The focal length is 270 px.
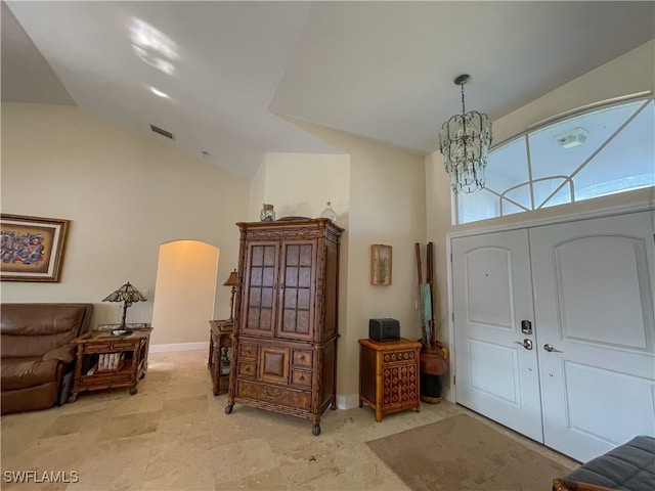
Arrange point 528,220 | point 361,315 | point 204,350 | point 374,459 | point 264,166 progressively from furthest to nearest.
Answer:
point 204,350, point 264,166, point 361,315, point 528,220, point 374,459

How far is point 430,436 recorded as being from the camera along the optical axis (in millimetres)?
2527

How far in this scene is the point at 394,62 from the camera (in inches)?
89.7

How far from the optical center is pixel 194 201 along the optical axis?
4820 mm

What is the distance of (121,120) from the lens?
4.23 metres

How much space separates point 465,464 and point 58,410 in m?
3.97

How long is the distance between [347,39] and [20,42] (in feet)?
12.0

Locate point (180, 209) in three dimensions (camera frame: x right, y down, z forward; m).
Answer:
(-2.55, -0.63, 4.70)

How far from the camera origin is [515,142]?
9.75 ft

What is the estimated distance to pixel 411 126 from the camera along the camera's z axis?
126 inches

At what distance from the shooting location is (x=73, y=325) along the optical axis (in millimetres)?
3574

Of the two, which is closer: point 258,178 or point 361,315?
point 361,315

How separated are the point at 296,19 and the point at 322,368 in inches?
117

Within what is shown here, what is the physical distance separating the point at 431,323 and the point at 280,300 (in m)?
1.91

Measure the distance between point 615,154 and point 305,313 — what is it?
299 cm

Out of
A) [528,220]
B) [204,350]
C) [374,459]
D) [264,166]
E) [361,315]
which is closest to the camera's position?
[374,459]

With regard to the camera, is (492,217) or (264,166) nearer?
(492,217)

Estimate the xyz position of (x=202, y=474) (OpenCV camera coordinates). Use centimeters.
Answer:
(-91, 167, 198)

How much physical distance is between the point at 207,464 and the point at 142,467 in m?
0.46

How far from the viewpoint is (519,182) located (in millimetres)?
2867

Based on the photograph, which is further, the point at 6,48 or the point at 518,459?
the point at 6,48

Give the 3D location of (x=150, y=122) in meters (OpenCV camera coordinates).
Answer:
(-2.62, -1.83, 4.03)

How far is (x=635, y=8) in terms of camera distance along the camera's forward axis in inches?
70.8
